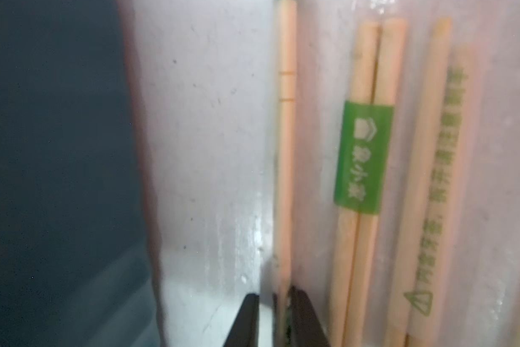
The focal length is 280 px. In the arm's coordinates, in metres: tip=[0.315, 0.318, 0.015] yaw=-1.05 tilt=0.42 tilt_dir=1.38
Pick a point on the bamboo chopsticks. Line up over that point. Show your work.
Bamboo chopsticks: pixel (366, 69)
Going straight down, the gripper lands at: (281, 308)
Gap right in the image ≈ 0.023 m
Gap up in the image ≈ 0.072 m
Image right, in the arm's axes = (cos(yaw), sin(yaw)) = (cos(-1.05), sin(-1.05)) = (0.498, -0.867)
Image up, in the arm's axes = (-sin(yaw), cos(yaw)) = (0.867, 0.498)
Move = gap right · image right + gap up · image up = 0.023 · (0.498, -0.867) + 0.072 · (0.867, 0.498) = (0.074, 0.016) m
Goal = tip + move = (0.315, 0.318) + (0.074, 0.016) = (0.389, 0.334) m
Length of the move = √(0.074² + 0.016²) = 0.076 m
Already lined up (within 0.02 m)? 0.076 ≥ 0.02, so no
